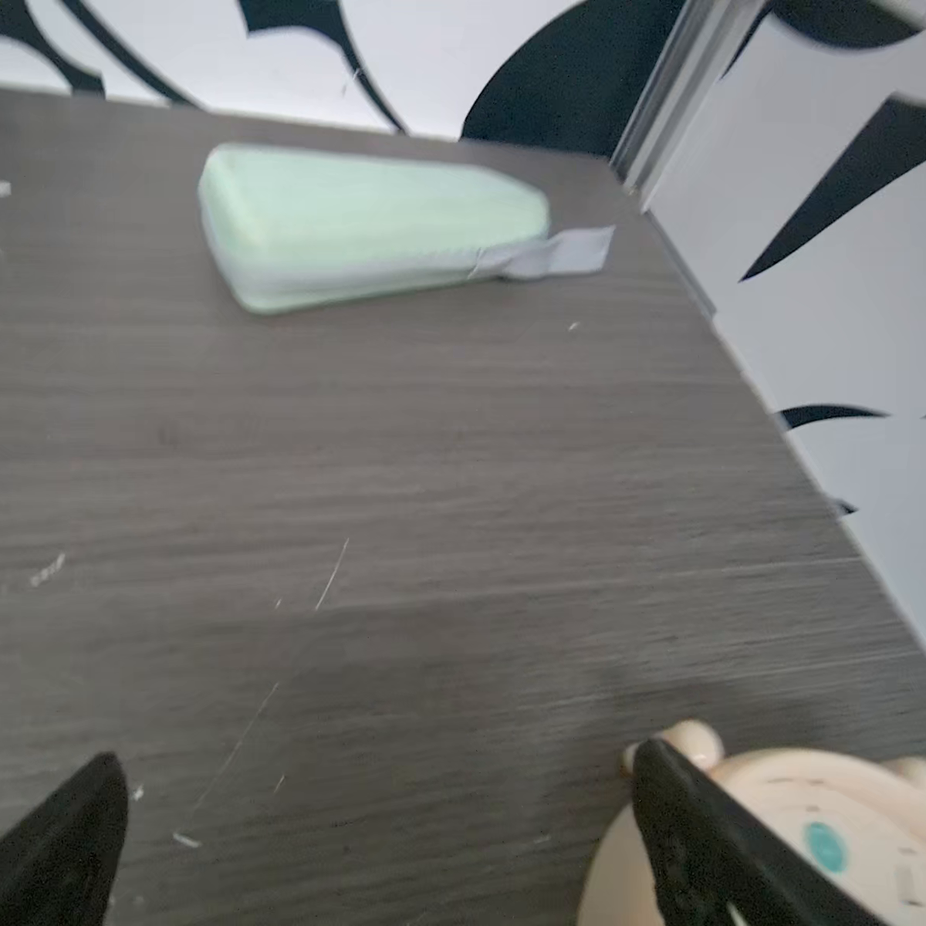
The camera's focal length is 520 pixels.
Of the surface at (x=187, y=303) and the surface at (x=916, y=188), the surface at (x=916, y=188) is higher.
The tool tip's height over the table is seven centimetres.
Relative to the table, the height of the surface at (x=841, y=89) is nine centimetres.
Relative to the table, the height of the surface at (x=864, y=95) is ten centimetres.
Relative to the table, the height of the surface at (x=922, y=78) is eleven centimetres.
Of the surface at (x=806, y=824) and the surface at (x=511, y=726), the surface at (x=806, y=824) is higher.
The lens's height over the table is seventeen centimetres.
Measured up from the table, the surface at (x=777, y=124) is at seven centimetres.
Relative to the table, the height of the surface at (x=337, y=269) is three centimetres.
